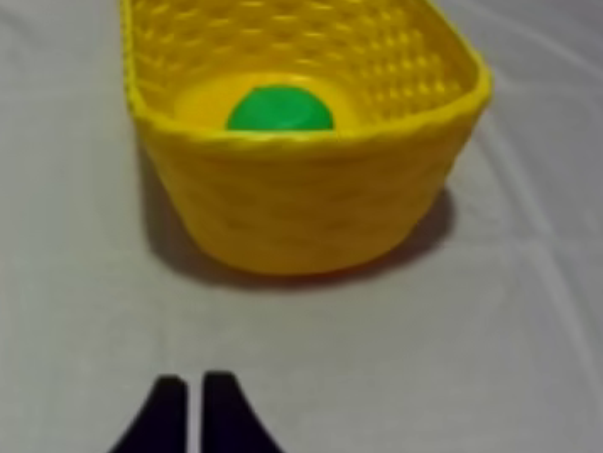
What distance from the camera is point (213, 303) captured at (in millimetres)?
327

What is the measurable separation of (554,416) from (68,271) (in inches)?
10.27

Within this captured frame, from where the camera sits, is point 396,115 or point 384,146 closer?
point 384,146

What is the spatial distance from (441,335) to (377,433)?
6.7 centimetres

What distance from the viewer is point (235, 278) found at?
34.0 cm

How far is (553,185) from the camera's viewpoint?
419 millimetres

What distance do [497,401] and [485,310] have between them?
0.182 ft

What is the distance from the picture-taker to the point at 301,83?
18.33 inches

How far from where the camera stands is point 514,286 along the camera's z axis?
0.353m

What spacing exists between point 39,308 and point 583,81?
1.514ft

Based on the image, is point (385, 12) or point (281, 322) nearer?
point (281, 322)

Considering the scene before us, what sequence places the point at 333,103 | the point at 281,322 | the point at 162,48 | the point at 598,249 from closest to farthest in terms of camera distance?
the point at 281,322 → the point at 598,249 → the point at 162,48 → the point at 333,103

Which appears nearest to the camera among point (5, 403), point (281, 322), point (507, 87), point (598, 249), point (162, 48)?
point (5, 403)

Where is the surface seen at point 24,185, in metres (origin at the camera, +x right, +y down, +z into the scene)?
(-0.169, -0.026, 0.376)

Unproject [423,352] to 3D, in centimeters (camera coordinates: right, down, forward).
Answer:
(6.1, 6.2, 31.8)

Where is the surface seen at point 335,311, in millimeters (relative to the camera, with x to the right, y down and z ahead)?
(17, 43, 331)

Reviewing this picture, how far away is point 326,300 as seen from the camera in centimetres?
33.5

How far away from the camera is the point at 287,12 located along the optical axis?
0.445 metres

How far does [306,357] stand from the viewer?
310 mm

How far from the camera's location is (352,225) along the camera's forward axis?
0.314 metres

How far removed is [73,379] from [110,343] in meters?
0.026

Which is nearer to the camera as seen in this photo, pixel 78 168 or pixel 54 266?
pixel 54 266

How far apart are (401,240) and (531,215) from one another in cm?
10.1
